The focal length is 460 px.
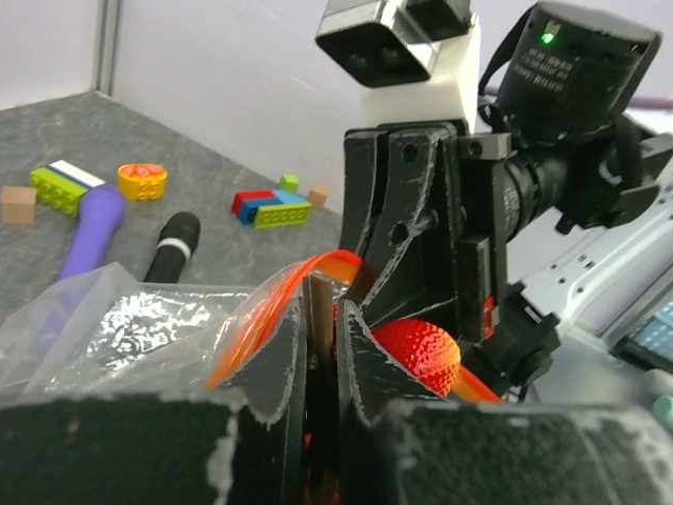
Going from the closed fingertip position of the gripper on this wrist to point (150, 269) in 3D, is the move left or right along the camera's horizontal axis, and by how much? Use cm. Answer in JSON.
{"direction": "left", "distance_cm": 19.3}

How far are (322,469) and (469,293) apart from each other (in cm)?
12.4

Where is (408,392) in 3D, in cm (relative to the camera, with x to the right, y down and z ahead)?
(1.2, 2.4, 7.6)

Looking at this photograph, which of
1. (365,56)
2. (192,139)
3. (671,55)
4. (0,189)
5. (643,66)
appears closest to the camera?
(365,56)

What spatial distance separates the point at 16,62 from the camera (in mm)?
670

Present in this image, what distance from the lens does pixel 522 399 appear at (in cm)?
50.2

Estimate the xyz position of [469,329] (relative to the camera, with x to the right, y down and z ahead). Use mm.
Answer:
(62, 36, 212)

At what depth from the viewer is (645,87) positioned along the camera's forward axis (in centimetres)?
61.4

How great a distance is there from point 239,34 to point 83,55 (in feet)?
0.940

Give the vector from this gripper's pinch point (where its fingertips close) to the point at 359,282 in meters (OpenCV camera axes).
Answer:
(0.013, -0.006, 0.042)

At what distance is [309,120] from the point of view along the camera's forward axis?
764mm

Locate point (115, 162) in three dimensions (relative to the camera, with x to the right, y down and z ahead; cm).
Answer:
(-32.4, -13.1, 65.8)

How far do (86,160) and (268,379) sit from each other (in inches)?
26.17

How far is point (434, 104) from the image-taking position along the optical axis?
197 millimetres

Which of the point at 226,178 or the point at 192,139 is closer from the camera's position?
the point at 226,178

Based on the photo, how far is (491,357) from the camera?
47.2 cm

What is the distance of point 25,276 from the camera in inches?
17.53

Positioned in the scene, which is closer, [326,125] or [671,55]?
[671,55]

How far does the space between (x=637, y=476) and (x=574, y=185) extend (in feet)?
0.933

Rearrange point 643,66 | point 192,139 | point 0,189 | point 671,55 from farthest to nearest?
1. point 192,139
2. point 671,55
3. point 0,189
4. point 643,66

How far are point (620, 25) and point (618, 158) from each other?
87 mm

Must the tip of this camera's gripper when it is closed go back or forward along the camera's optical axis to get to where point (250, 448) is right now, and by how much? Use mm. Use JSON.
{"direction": "back", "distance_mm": 113}

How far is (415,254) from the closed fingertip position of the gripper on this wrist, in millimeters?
68

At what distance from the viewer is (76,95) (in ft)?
2.538

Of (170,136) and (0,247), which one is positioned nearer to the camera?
(0,247)

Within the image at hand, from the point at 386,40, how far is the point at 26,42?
72.8 centimetres

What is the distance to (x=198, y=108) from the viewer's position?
814 millimetres
